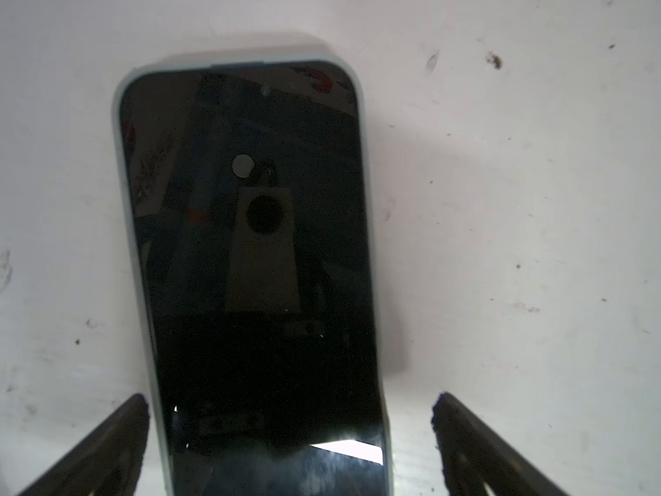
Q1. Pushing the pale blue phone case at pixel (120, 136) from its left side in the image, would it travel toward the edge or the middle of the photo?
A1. the middle

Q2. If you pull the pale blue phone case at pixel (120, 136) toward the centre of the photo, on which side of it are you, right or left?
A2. right

